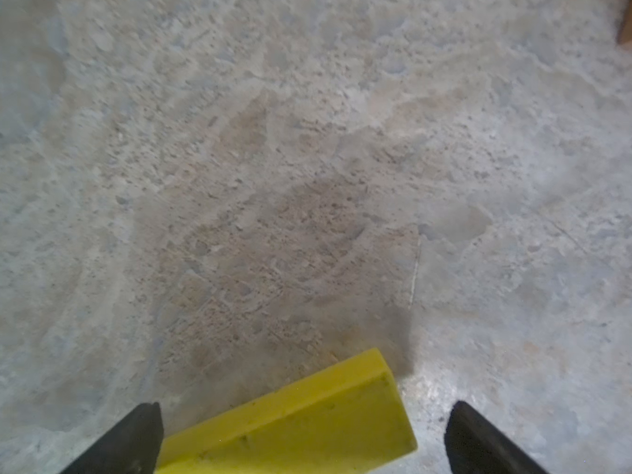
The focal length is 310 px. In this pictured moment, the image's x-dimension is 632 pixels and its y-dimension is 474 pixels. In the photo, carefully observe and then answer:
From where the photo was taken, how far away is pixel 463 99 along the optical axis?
0.093m

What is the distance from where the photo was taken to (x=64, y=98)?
8.3 cm

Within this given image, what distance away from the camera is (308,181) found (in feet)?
0.305

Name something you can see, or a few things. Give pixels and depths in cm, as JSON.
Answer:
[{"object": "loose yellow block", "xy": [284, 441], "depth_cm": 9.0}]

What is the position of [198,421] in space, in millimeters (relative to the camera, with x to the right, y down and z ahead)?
(-39, 57, 101)

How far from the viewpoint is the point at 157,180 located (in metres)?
0.089

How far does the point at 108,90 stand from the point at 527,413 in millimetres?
162

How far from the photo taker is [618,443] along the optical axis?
11.6 cm

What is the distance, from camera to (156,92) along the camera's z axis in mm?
85

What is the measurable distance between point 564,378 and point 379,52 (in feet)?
0.382

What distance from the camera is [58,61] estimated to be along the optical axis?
0.081 m

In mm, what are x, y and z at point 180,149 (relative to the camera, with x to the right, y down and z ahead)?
(-39, -23, 88)

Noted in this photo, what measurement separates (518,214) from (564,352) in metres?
0.048

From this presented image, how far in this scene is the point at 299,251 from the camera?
0.095 metres

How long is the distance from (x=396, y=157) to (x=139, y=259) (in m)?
0.082

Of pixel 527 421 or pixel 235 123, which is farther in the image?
pixel 527 421
